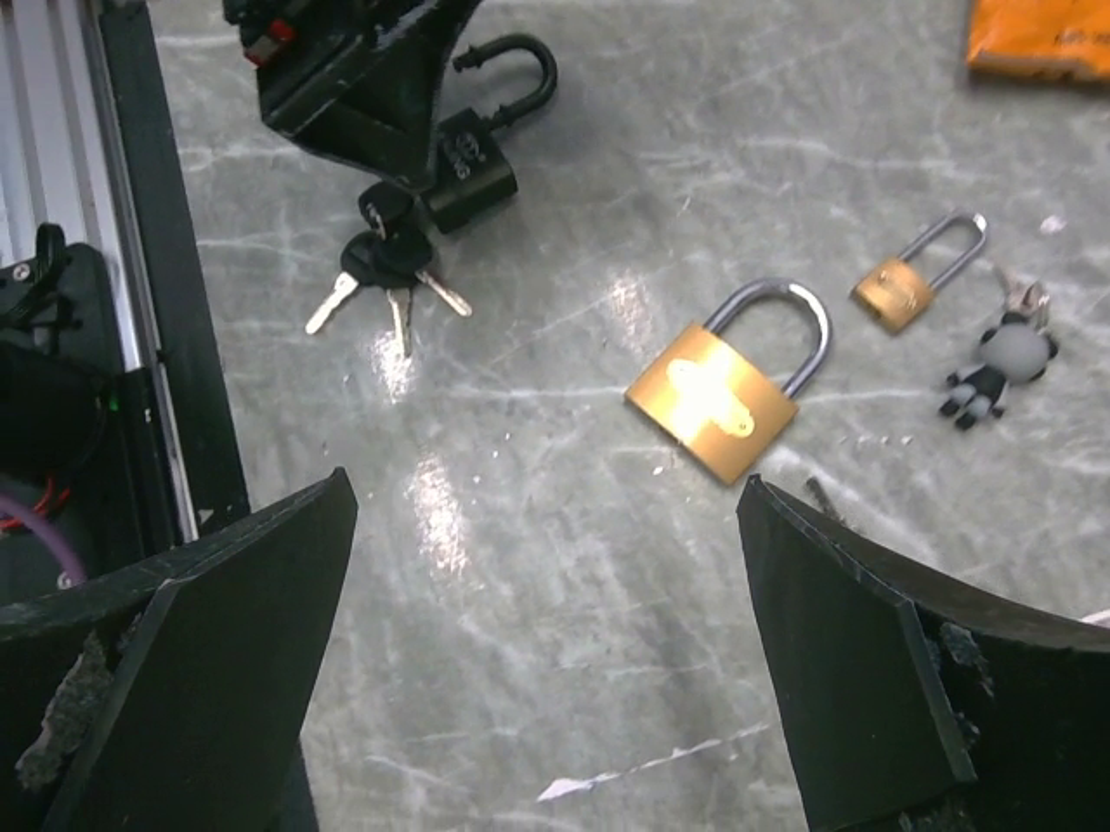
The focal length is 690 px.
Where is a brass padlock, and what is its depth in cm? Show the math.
Position in the image: (703, 390)
Opposite edges: (695, 324), (795, 413)
Apparent size = √((795 - 695)² + (413 - 324)²) = 134 px
Physical size ≈ 6.3 cm
Distance from the camera = focal length · physical size / apparent size = 690 · 6.3 / 134 = 32.4 cm
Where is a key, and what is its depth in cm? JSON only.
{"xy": [387, 207], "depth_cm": 35.5}
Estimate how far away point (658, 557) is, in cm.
32.5
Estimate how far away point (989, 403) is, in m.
0.311
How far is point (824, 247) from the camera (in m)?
0.348
